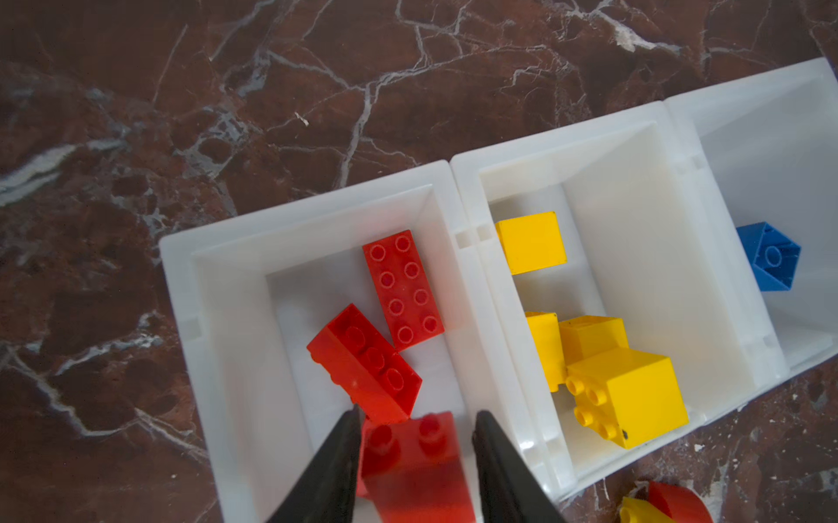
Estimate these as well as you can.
Sweeping your eyes right to left across the picture, which one do you see second, the yellow brick at (530, 236) or the blue plastic brick at (764, 253)?
A. the blue plastic brick
B. the yellow brick
=> B
Is the blue plastic brick at (764, 253)'s center x pixel coordinate less than the yellow brick at (530, 236)'s?
A. no
B. yes
=> A
